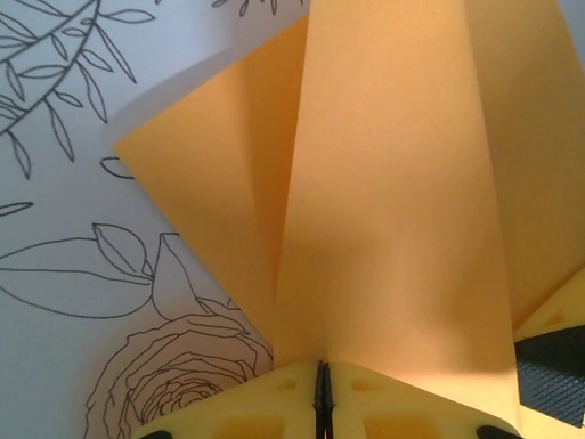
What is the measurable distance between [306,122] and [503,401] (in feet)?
0.264

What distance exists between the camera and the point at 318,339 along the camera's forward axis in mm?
90

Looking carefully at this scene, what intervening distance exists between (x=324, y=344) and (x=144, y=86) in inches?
2.32

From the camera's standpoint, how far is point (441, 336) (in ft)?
0.312

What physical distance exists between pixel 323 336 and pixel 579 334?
0.058 metres

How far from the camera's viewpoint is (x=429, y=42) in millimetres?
85

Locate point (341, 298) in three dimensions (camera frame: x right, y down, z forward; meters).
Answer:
(0.010, 0.016, 0.089)

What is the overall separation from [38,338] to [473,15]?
0.102m

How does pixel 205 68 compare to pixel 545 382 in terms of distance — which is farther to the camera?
pixel 545 382

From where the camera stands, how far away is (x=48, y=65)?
7.0 cm

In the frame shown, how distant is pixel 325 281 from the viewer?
87 mm

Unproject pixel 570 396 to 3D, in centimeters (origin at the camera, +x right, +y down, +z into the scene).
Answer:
(6.5, 4.1, 10.0)

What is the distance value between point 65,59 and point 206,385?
0.206 ft

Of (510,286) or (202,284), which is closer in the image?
(202,284)

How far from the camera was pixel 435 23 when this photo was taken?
85 millimetres

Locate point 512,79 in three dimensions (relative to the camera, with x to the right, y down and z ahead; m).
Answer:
(0.049, -0.031, 0.096)

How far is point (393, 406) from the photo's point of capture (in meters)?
0.068

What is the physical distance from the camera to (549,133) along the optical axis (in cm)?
10.2

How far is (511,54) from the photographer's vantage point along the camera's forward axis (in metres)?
0.095

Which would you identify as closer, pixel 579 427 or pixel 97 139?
pixel 97 139

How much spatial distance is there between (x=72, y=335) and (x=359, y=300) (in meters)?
0.053
